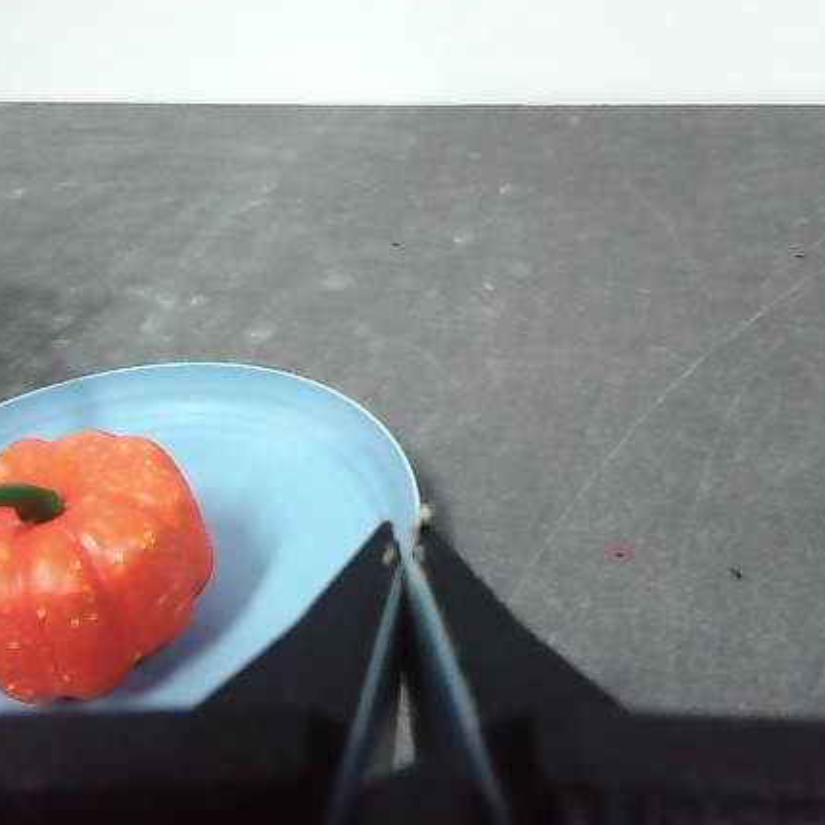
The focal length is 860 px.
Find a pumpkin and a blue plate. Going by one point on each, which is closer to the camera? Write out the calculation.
Pumpkin: pixel (68, 561), depth ≈ 22.9 cm
Blue plate: pixel (294, 471), depth ≈ 33.3 cm
Depths: 22.9 < 33.3
Closer to the camera: pumpkin
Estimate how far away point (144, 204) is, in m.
0.588
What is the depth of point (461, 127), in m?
0.692
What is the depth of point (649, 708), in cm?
24.5
